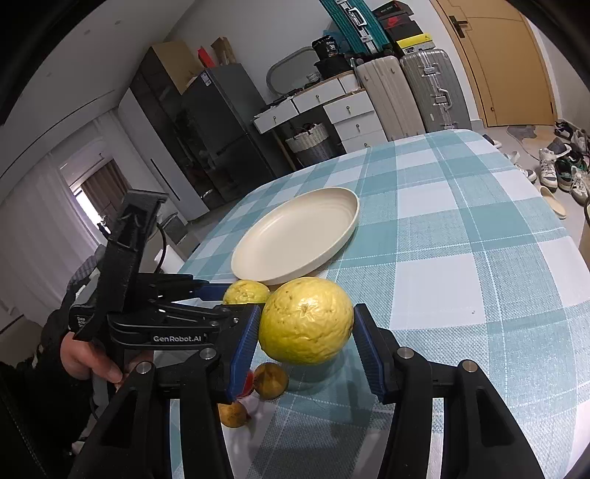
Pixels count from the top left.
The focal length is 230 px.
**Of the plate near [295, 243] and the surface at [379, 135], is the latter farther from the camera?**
yes

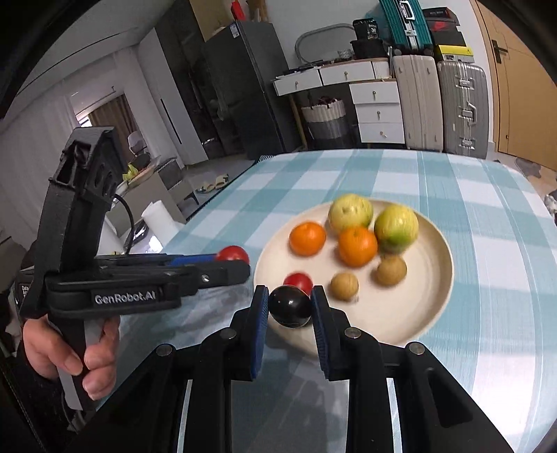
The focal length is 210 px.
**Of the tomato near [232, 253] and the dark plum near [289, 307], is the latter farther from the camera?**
no

